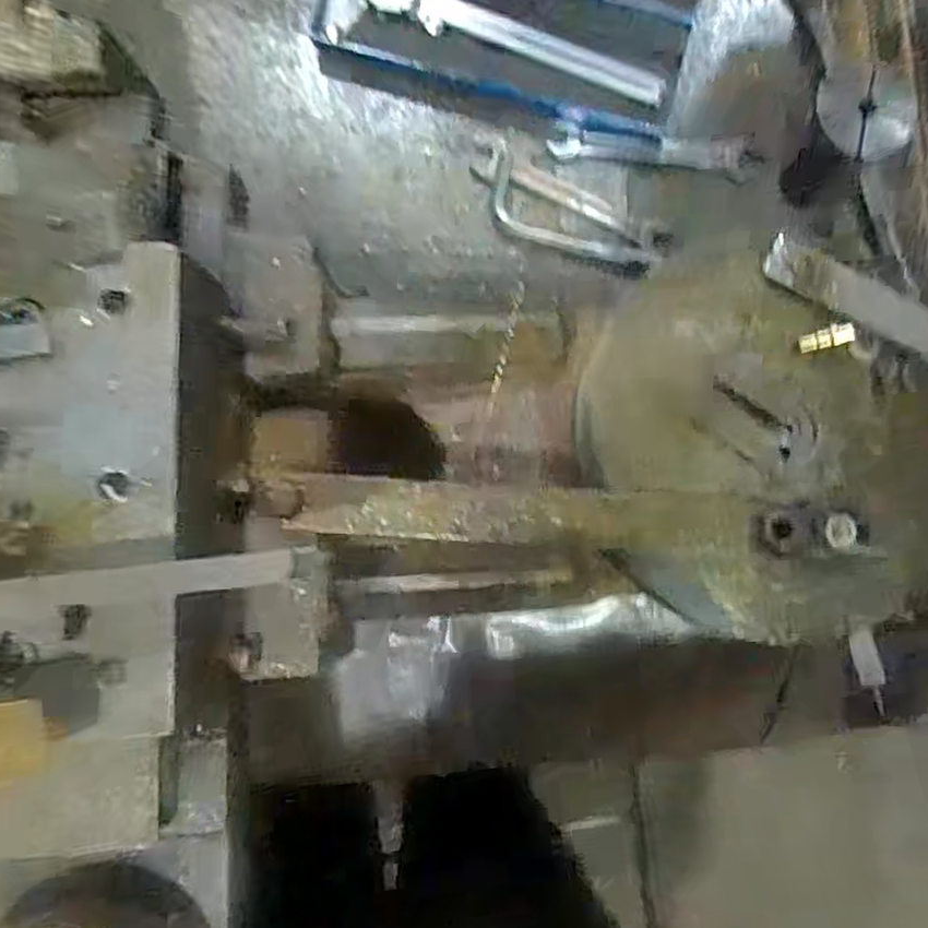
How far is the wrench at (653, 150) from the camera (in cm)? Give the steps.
Edges: (545, 146), (762, 158)
Real size across the view ≈ 14.7 cm
Size in the image = √((762 − 545)² + (158 − 146)²) = 217 px
Focal length ≈ 770 px
Distance = focal length × real size ÷ size in the image = 770 × 14.7 ÷ 217 = 52.2 cm
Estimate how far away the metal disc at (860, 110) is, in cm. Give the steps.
Edges: (814, 113), (917, 113)
Real size across the view ≈ 5.9 cm
Size in the image = 917 − 814 = 103 px
Distance = focal length × real size ÷ size in the image = 770 × 5.9 ÷ 103 = 44.1 cm
